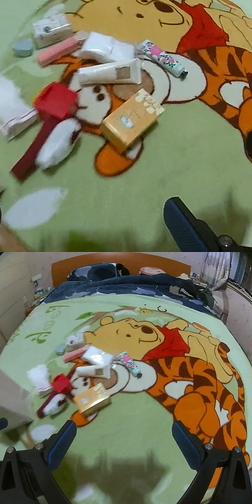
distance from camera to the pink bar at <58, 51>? 330 mm.
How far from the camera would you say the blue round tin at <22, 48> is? 328 mm.
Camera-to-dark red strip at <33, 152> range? 237 mm.
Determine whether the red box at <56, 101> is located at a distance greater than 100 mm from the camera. Yes.
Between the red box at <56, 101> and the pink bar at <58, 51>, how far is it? 123 mm.
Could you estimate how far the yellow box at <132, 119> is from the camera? 262 mm.
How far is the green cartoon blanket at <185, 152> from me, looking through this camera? 301 mm.
